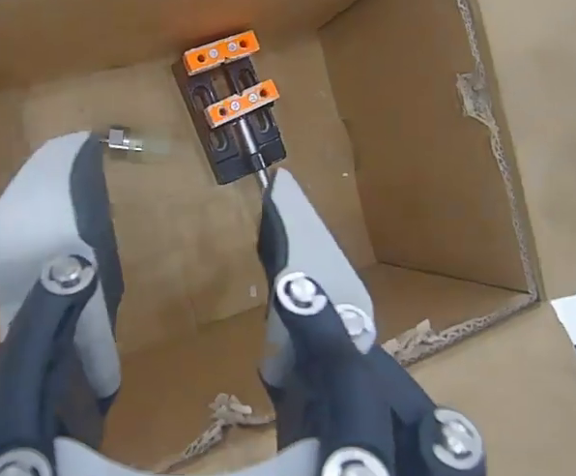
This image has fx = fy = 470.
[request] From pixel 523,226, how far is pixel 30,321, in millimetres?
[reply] 295 mm.
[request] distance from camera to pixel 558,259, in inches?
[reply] 12.0 in.
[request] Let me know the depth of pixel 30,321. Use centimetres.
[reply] 7.3 cm.
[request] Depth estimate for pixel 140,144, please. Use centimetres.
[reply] 33.9 cm.
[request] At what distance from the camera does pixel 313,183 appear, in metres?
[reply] 0.415 m.
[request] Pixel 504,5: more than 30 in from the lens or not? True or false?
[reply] False.
